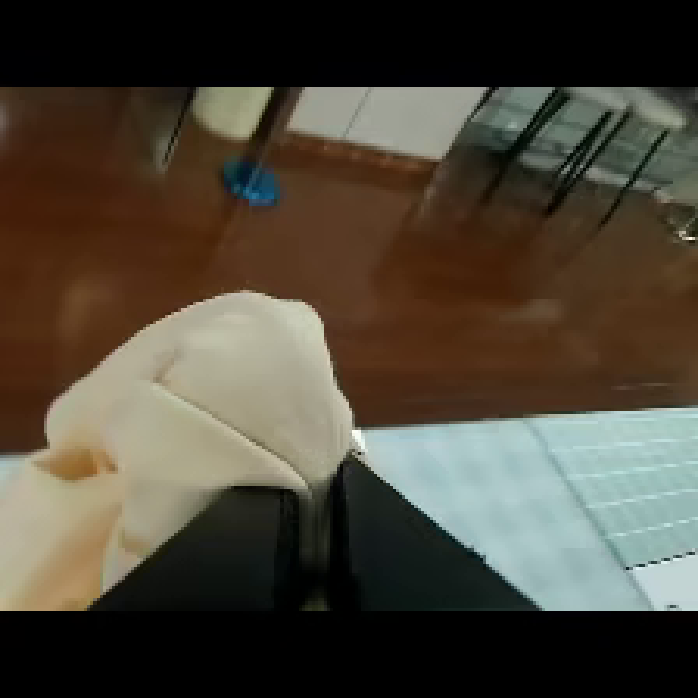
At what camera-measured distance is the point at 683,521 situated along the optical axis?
3.719 ft

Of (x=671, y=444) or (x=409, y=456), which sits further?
(x=671, y=444)

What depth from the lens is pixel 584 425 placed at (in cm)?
120.3

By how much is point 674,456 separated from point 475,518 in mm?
508

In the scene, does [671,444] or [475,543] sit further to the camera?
[671,444]

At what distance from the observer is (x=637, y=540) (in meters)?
1.052

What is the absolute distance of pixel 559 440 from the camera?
1140 mm

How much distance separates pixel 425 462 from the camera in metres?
0.975

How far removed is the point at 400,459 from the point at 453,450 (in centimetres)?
9.7

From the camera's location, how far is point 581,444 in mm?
1160

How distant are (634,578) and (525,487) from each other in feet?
0.592

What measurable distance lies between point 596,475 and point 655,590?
0.188 metres

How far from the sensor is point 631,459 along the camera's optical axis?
3.911 feet

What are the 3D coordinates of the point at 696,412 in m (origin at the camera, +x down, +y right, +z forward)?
(0.096, 0.690, 1.392)

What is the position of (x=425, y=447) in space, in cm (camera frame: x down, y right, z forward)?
(11.5, 13.3, 99.7)

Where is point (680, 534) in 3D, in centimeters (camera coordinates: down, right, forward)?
(25.7, 52.6, 110.9)

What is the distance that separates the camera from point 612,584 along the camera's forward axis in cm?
96.5

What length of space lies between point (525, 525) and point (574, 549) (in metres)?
0.076

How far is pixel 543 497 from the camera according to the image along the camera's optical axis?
103.0 cm

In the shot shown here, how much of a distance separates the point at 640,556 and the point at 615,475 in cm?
14.7
